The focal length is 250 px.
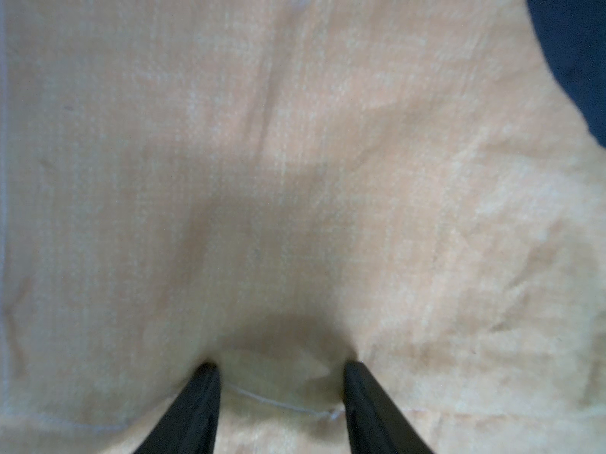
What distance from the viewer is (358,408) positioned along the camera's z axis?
0.081m

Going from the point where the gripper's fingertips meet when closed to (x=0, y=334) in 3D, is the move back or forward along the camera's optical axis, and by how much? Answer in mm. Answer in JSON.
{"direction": "back", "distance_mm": 21}

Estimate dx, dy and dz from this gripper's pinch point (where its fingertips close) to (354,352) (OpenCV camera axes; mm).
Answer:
(27, -6, 3)

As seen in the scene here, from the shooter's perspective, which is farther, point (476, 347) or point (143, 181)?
point (476, 347)

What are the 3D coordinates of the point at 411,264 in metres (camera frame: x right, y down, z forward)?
(0.039, 0.013, 0.096)

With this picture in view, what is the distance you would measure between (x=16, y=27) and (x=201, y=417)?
4.76 inches

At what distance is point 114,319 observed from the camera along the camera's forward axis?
0.081 m

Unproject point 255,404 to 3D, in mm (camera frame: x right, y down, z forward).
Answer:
(-18, 61, 92)

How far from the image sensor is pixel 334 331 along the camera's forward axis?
0.095 m

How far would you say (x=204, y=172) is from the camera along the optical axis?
82mm

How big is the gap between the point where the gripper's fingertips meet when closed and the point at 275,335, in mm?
14

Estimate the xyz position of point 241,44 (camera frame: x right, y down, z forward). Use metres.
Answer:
(-0.020, -0.055, 0.080)

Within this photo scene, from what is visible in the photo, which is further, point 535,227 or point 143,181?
point 535,227

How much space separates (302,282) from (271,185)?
0.110 feet

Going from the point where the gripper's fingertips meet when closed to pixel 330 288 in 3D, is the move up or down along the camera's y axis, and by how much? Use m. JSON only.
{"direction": "up", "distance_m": 0.030}

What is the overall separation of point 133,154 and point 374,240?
86 mm

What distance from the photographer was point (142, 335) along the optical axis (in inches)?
3.26

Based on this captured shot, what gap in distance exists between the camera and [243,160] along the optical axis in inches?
3.29

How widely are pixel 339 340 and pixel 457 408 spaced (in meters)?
0.056

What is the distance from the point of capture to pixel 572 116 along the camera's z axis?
10.1 cm

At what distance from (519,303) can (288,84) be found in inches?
4.60

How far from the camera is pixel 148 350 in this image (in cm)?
8.4

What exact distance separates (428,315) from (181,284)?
9.1 cm

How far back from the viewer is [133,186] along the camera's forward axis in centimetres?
7.9
